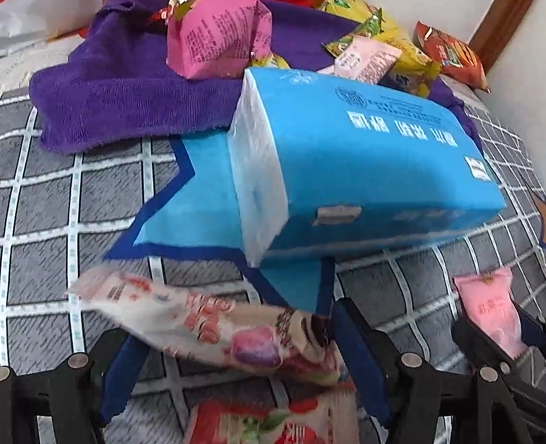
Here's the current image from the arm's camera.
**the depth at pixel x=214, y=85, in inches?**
5.6

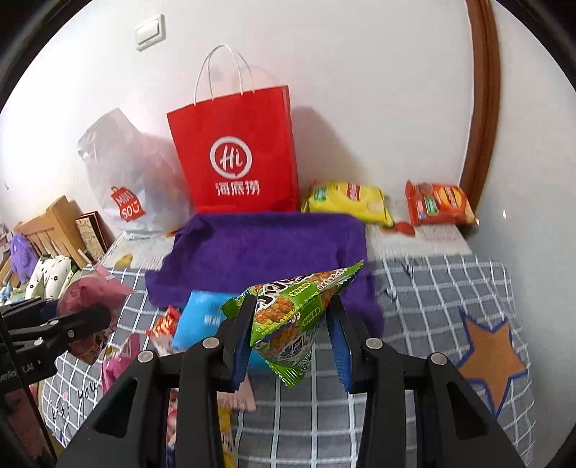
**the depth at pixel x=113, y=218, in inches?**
16.8

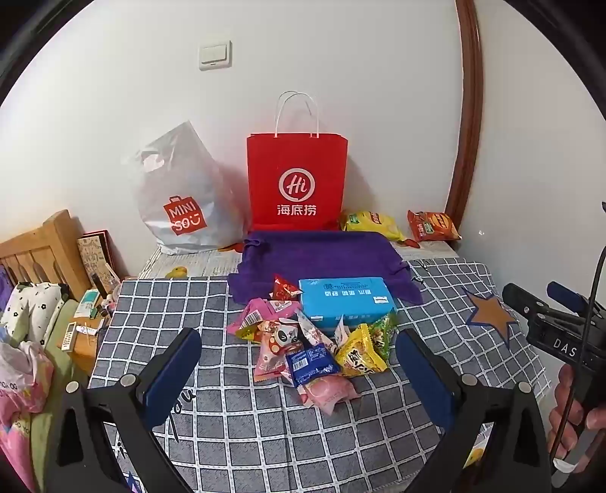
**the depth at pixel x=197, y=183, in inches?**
17.4

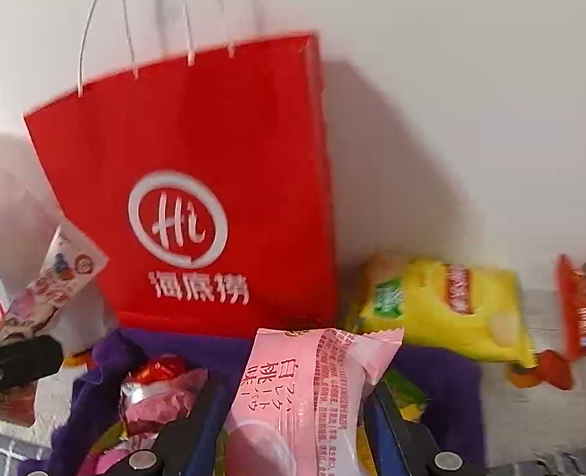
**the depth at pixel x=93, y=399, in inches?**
10.9

